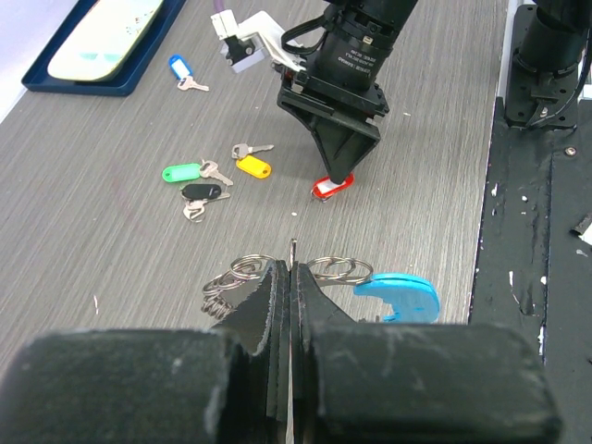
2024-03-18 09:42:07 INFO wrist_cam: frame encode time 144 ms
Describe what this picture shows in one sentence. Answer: A gripper's jaws point over a grey wood-grain surface where keys with coloured tags are scattered, while a second black robot gripper reaches down to a red tag.
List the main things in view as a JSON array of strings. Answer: ["key with green tag", "key with black tag", "key with yellow tag", "key with blue tag", "red tag with a ring", "black robot gripper", "dark gripper jaws in the foreground", "dark blue tray with a pale item in it", "light blue object", "wood-grain surface"]
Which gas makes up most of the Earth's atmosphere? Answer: Nitrogen
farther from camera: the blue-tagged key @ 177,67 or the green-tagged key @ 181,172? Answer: The blue-tagged key is the farther one.
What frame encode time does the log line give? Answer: 144 ms
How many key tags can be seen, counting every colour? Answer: Five tags
